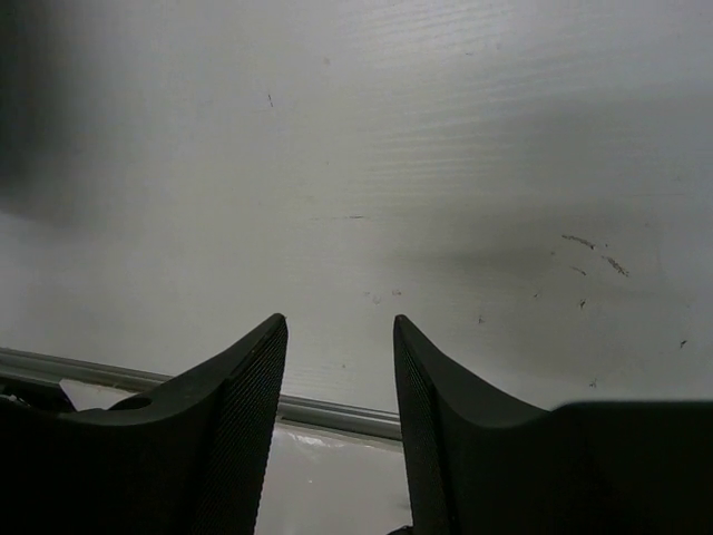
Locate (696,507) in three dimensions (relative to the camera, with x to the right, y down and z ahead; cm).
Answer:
(2.3, 1.6, 2.9)

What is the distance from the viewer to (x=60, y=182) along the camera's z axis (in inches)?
12.48

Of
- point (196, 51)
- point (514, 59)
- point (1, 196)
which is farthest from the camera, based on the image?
point (1, 196)

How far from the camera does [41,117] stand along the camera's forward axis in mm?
289

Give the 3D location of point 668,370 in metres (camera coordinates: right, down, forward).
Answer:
(0.165, 0.051, 0.228)

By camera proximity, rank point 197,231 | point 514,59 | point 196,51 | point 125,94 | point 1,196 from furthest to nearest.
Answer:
point 1,196 → point 197,231 → point 125,94 → point 196,51 → point 514,59

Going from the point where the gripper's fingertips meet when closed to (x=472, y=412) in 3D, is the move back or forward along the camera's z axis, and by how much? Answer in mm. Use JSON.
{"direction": "back", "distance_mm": 80}

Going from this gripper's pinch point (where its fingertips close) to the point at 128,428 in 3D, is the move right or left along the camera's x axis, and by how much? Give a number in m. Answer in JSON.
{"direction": "left", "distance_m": 0.019}

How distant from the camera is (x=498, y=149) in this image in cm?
20.0

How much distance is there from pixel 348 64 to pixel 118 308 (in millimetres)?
297

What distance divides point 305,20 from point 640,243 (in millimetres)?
185

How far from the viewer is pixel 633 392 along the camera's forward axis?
0.242 m

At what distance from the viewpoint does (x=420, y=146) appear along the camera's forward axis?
0.695 feet

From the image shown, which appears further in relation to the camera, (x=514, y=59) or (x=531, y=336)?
(x=531, y=336)

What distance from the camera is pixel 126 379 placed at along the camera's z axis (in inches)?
17.36

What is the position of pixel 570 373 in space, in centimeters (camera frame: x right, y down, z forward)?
(12.4, 5.7, 25.0)

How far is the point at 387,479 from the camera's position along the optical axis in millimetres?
362

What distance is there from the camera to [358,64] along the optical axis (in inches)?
7.93

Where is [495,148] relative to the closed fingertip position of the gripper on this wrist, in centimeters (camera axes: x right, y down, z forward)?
(7.0, -7.4, 5.1)

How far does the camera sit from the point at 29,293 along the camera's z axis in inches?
16.49

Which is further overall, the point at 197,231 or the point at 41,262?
the point at 41,262

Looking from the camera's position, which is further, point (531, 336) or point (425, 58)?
point (531, 336)

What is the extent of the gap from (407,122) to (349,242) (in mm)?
78

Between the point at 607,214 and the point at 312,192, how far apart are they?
5.89 inches

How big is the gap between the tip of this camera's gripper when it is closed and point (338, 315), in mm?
142

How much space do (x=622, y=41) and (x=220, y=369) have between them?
18.3cm
